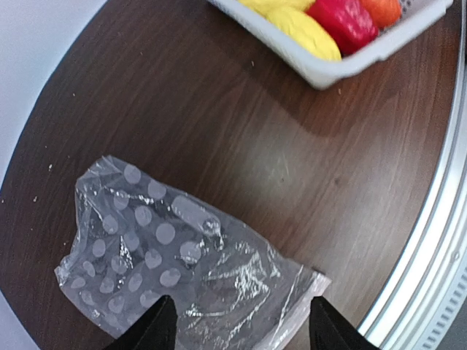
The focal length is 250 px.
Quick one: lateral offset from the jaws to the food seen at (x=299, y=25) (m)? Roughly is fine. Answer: Should be 0.06 metres to the right.
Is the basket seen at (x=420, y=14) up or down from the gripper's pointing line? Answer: It's up in the gripper's frame.
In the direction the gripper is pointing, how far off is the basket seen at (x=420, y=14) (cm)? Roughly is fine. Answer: That'd be 17 centimetres.
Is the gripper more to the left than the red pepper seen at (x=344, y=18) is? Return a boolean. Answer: True
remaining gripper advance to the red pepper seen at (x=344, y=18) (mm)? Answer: About 219 millimetres.
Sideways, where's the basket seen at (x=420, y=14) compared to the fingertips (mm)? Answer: Just about 190 millimetres to the right.
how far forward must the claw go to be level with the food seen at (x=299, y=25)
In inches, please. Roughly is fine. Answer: The food seen at (x=299, y=25): 9 inches.
